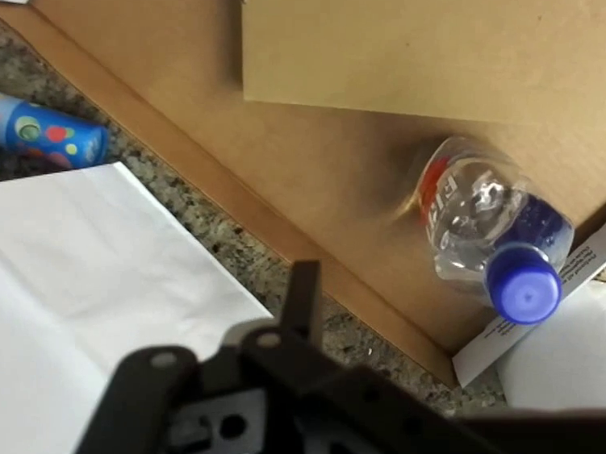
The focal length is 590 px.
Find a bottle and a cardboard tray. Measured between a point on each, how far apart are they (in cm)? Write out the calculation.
Bottle: pixel (499, 233), depth ≈ 28.3 cm
Cardboard tray: pixel (130, 18), depth ≈ 38.4 cm
Offset across the image ≈ 25.8 cm
Depth offset = 38.4 − 28.3 = 10.1 cm
Total distance = √(offset across the image² + depth offset²) = √(25.8² + 10.1²) = 27.7 cm
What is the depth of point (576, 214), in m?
0.430
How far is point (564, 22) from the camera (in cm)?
33.0
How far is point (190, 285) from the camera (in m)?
0.356
